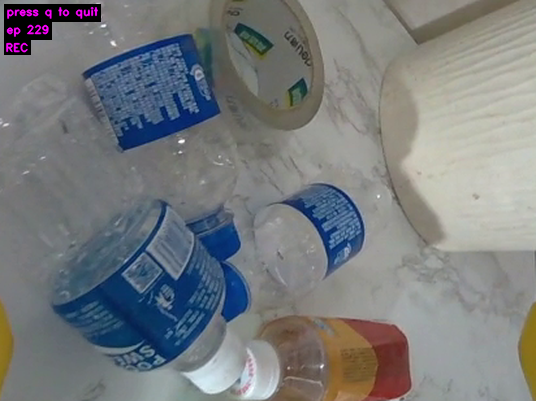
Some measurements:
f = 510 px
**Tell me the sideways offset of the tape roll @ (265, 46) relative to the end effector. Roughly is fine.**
Maybe 3 millimeters left.

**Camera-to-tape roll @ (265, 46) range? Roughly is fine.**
About 353 millimeters.

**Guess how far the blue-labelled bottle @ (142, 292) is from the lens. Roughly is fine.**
About 196 millimeters.

